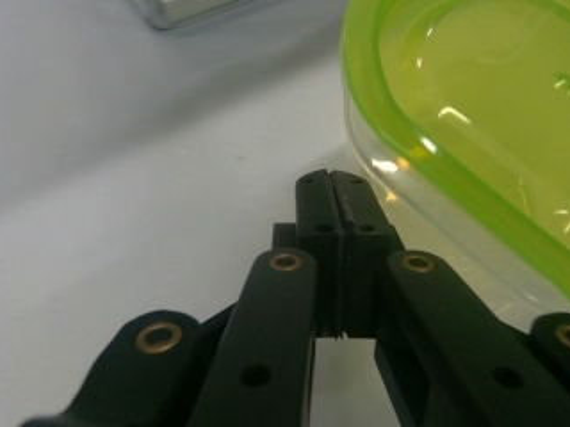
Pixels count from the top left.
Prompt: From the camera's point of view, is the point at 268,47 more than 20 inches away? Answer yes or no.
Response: No.

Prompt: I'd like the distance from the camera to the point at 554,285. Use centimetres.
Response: About 11.0 centimetres.

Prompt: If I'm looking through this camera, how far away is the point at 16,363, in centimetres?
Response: About 11.0 centimetres.

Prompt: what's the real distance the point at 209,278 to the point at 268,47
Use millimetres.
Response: About 100 millimetres.

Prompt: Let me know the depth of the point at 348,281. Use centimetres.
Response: About 8.4 centimetres.

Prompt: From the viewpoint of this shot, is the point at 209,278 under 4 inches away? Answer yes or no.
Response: No.

